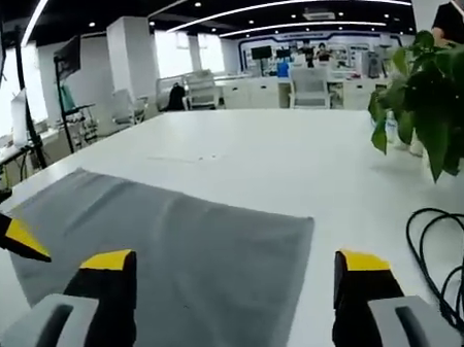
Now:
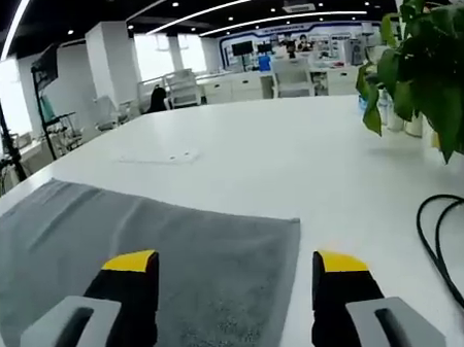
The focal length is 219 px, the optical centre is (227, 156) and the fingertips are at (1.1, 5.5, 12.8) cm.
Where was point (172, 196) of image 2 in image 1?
[202, 192]
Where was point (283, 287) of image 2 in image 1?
[295, 283]
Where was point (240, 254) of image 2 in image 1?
[262, 245]
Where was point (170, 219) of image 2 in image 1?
[201, 211]
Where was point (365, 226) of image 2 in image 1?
[364, 228]
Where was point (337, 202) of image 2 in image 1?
[343, 207]
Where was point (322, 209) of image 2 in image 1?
[330, 211]
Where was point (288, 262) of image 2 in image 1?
[301, 257]
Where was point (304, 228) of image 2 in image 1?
[316, 226]
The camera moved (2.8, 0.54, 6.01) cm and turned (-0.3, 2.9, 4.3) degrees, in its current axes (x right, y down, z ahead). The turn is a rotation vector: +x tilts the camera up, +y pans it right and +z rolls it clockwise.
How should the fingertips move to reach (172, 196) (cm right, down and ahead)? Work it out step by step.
Same point in image 1: (202, 192)
Lens distortion: too large to triangulate
Depth by eye ≈ 34.0 cm
Right of the camera ≈ -8.9 cm
Down from the camera ≈ 6.3 cm
From the fingertips = (right, down, depth) − fingertips = (-8.9, 6.3, 34.0) − (1.1, 5.5, 12.8) = (-10.0, 0.8, 21.2) cm
Is that point where the fingertips would close? no
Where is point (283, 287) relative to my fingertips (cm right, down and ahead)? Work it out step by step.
Same point in image 1: (295, 283)
Lens distortion: too large to triangulate
Depth by eye ≈ 16.2 cm
Right of the camera ≈ 4.8 cm
Down from the camera ≈ 11.5 cm
From the fingertips = (right, down, depth) − fingertips = (4.8, 11.5, 16.2) − (1.1, 5.5, 12.8) = (3.7, 6.0, 3.4) cm
Is that point where the fingertips would close? no
